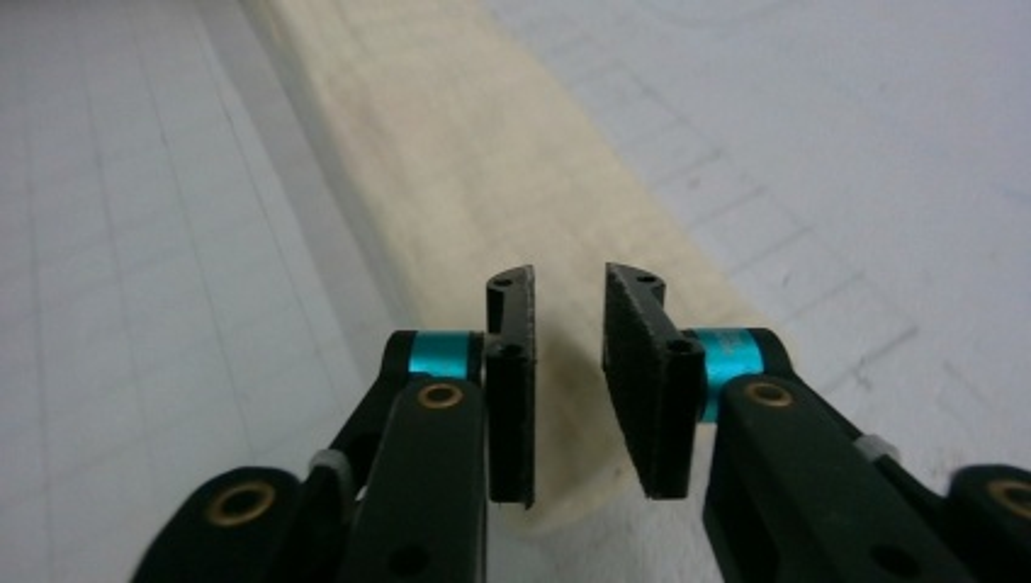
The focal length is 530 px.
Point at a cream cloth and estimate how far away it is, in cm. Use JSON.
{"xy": [494, 185], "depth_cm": 17.5}
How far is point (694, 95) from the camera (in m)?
0.195
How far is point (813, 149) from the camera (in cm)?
17.8
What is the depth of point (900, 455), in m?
0.123
